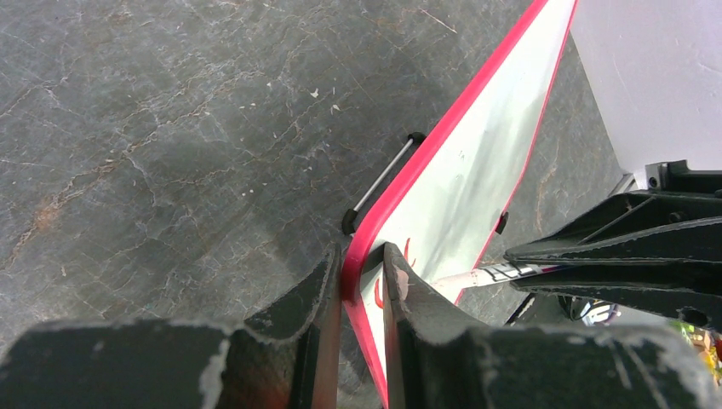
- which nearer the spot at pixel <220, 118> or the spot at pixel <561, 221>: the spot at pixel <220, 118>
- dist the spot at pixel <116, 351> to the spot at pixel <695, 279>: 22 centimetres
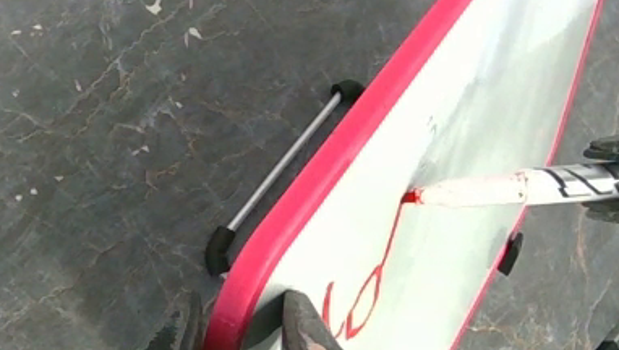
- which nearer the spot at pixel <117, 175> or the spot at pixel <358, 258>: the spot at pixel <358, 258>
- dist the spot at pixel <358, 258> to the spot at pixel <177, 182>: 19 centimetres
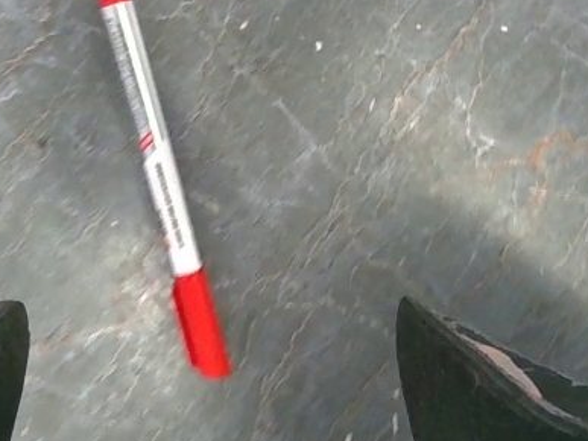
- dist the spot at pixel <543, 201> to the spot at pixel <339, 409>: 11 centimetres
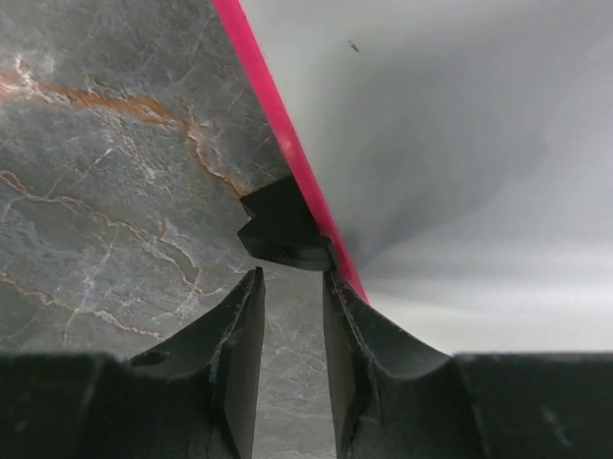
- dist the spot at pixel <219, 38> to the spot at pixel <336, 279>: 7 centimetres
